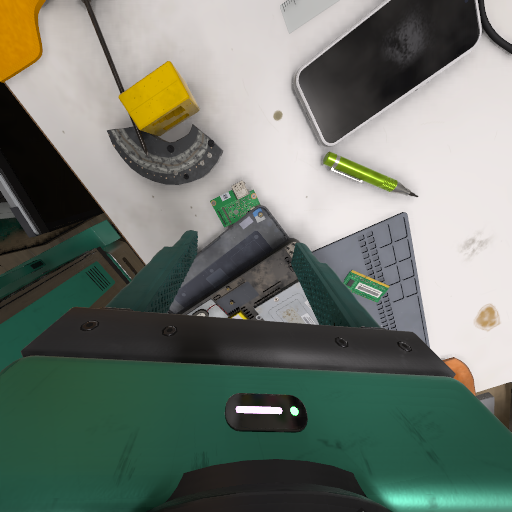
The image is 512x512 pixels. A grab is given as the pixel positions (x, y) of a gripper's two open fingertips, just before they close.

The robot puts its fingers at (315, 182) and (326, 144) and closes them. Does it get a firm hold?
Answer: No

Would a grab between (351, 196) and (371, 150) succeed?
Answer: Yes

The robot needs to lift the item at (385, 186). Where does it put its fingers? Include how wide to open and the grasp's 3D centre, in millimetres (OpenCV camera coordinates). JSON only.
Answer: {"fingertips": [[361, 195], [380, 161]], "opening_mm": 39, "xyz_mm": [130, -88, 240]}

